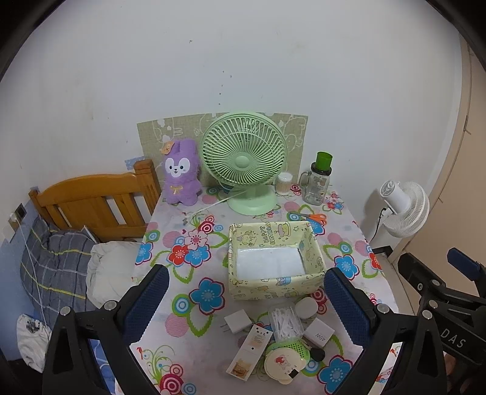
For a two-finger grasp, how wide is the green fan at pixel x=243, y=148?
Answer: Approx. 21.7 cm.
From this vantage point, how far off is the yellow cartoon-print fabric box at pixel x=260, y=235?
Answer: Approx. 46.4 cm.
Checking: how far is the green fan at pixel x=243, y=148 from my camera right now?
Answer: Approx. 41.1 cm.
